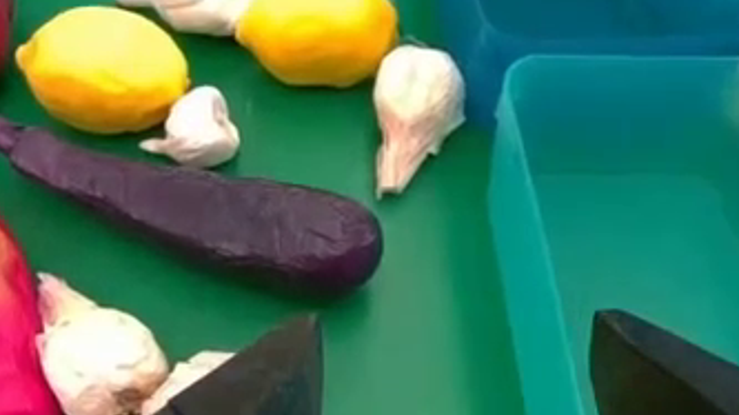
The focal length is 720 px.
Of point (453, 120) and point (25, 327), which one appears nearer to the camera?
point (25, 327)

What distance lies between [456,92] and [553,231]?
0.239 feet

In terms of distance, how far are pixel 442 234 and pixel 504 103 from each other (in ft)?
0.21

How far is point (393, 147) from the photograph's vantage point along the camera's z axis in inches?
12.12

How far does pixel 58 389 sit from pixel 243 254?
0.245ft

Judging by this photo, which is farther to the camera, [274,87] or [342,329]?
[274,87]

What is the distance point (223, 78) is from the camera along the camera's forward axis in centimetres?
34.4

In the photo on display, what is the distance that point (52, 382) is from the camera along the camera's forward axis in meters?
0.23

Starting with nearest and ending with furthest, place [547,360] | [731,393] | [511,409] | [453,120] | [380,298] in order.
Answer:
[731,393] < [547,360] < [511,409] < [380,298] < [453,120]

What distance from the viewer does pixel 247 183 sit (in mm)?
271

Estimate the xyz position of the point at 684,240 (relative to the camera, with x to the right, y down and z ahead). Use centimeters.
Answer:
(13.6, 1.4, 30.8)

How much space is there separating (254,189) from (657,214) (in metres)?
0.18

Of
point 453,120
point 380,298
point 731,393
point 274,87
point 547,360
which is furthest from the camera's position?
point 274,87

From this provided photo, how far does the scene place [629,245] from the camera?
0.30 meters

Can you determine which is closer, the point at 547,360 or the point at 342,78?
the point at 547,360

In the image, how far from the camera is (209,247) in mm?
263

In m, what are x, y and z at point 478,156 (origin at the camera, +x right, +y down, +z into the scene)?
(0.050, -0.023, 0.329)

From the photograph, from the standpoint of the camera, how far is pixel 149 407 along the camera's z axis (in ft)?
0.75

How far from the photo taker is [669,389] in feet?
0.26

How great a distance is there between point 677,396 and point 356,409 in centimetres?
19.2

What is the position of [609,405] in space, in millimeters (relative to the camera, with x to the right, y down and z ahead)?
(32, 27, 96)

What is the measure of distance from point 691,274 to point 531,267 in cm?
9.7

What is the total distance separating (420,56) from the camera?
30.8 cm
